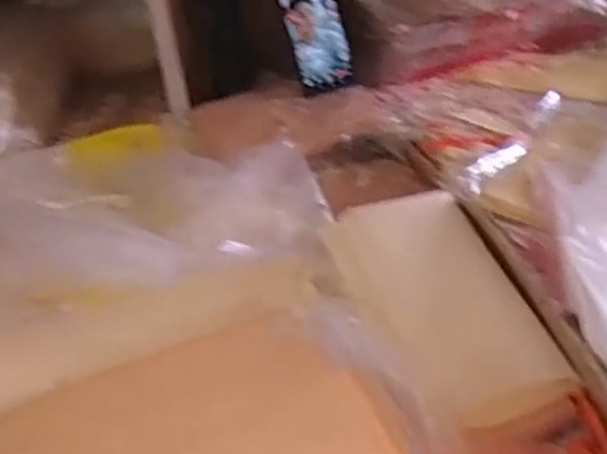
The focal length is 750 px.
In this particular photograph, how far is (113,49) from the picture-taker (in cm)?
119.3

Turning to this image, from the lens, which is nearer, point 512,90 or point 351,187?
point 351,187

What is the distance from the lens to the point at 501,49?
1000 millimetres

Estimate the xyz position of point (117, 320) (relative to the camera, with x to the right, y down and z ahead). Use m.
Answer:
(-0.170, 0.086, 0.692)

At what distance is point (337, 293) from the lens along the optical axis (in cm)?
70.5

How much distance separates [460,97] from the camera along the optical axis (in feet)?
3.142

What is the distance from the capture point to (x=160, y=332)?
0.673m

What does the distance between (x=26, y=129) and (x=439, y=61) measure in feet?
1.817

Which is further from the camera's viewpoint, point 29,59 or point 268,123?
point 29,59

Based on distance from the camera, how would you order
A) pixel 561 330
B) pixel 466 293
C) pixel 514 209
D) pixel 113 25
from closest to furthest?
1. pixel 561 330
2. pixel 466 293
3. pixel 514 209
4. pixel 113 25

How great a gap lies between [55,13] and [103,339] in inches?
29.25

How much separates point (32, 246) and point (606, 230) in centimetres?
59.7

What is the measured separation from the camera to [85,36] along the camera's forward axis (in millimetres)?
1186

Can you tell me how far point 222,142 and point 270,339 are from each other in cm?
39.5

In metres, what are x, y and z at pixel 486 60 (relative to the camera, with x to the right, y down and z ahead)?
(0.250, -0.228, 1.009)

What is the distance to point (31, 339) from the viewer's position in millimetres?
692

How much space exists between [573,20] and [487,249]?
0.467 m

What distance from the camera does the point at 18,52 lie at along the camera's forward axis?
108.0 cm

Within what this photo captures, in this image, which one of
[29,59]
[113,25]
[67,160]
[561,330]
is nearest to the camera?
[561,330]

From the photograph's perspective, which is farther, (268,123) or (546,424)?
(268,123)

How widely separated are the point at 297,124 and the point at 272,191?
0.454 ft

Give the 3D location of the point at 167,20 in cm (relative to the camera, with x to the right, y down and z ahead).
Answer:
(-16.8, -25.5, 91.5)

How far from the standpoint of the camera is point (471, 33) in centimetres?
94.4
